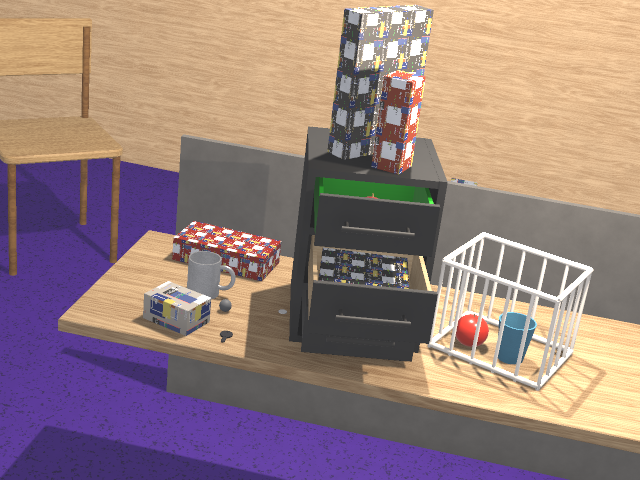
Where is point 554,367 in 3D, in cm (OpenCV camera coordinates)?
(49.8, 27.1, 212.2)

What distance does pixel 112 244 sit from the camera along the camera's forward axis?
3.801m

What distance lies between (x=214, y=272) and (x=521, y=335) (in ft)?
2.250

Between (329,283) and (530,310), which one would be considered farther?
(530,310)

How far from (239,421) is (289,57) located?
6.638ft

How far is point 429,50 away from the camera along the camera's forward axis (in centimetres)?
428.2

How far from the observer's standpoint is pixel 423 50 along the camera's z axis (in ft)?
6.824

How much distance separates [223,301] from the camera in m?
2.204

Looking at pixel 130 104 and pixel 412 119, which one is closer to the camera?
pixel 412 119

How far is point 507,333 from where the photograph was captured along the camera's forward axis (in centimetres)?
211.0

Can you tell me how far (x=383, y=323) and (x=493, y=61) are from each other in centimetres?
263.8

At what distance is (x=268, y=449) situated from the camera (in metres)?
2.846

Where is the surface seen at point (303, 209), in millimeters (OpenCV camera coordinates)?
(-34, -62, 2030)

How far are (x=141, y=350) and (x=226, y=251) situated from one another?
1.018 metres

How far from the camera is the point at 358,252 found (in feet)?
6.864

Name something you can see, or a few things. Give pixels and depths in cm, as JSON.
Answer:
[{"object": "cup", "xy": [514, 337], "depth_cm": 210.5}]

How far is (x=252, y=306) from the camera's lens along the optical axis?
2.253 m
